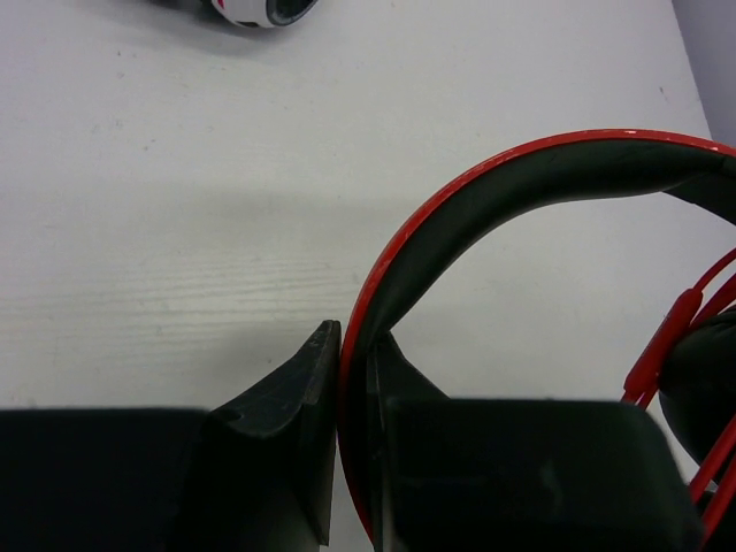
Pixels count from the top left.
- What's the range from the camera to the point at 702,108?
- 24.8 inches
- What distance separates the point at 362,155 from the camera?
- 12.6 inches
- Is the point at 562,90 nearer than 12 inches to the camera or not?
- no
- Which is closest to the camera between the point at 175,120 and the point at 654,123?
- the point at 175,120
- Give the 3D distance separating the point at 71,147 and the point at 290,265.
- 5.1 inches
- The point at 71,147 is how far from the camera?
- 9.1 inches
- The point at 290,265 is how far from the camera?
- 10.9 inches
